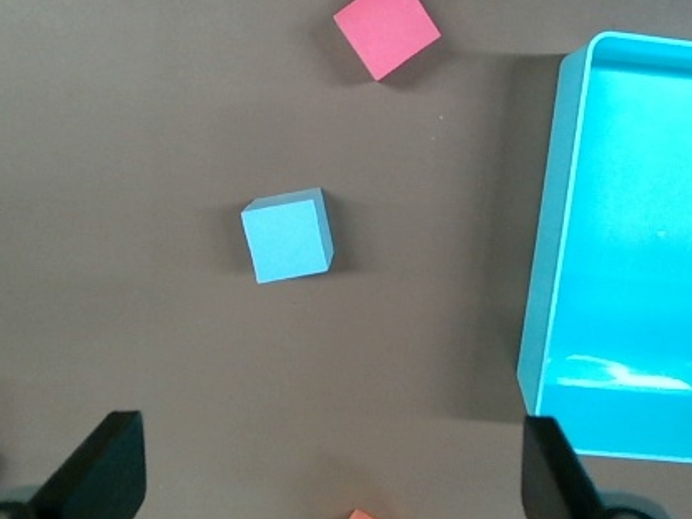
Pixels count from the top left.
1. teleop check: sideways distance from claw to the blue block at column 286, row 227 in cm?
Left: 6.0 cm
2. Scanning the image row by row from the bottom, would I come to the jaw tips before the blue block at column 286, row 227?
Yes
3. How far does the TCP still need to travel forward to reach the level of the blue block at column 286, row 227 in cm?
34.3 cm
